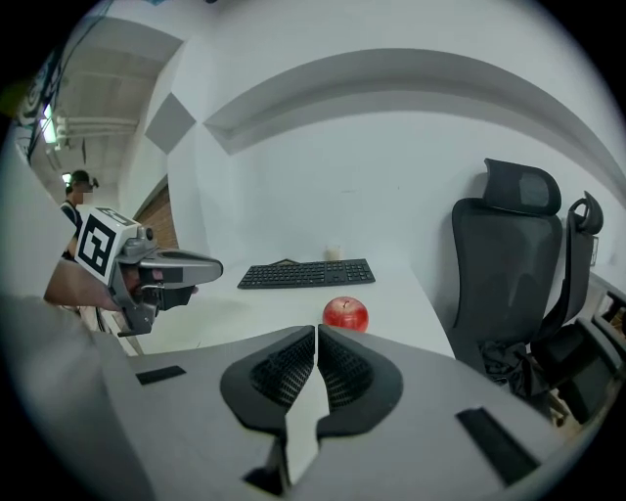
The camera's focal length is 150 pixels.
So how far away from us is the apple at (346, 314) in this picture? Use a full sentence. -> The range from the camera to the apple at (346, 314) is 225 millimeters.
Say the depth of the surface at (222, 279). Use a full sentence. -> The distance between the lens and the surface at (222, 279) is 554 millimeters.
Checking: how far is the apple at (346, 314) from the surface at (308, 131)? Use a full sentence. -> The estimated distance from the surface at (308, 131) to the apple at (346, 314) is 647 millimeters.
